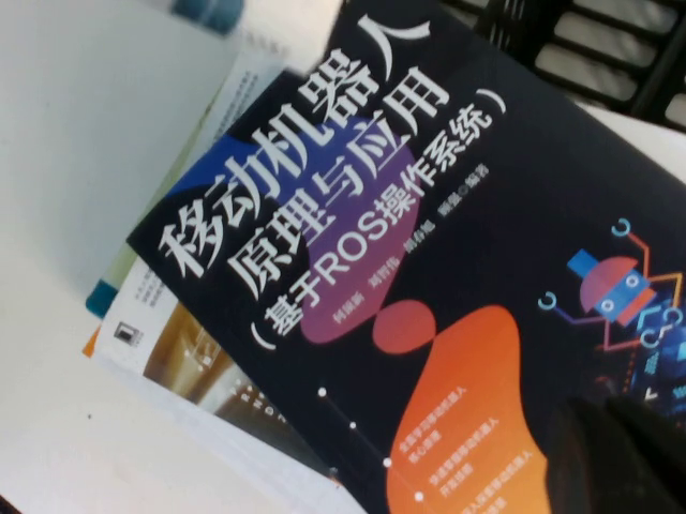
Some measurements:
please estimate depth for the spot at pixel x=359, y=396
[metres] Relative to the camera, the spot at pixel x=359, y=396 sits at a depth of 0.261 metres.
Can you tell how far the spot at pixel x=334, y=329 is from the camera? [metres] The distance from the camera to the spot at pixel x=334, y=329 is 0.269 metres.
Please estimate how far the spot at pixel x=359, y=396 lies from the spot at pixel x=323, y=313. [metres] A straight line from the spot at pixel x=359, y=396 to the spot at pixel x=323, y=313 would be 0.038 metres long.
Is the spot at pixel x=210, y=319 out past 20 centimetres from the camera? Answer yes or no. yes
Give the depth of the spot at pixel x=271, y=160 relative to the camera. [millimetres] The camera sees the spot at pixel x=271, y=160 at a depth of 294 millimetres.
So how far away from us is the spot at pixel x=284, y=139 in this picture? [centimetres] From the lens, the spot at pixel x=284, y=139 is about 29.5 centimetres away.
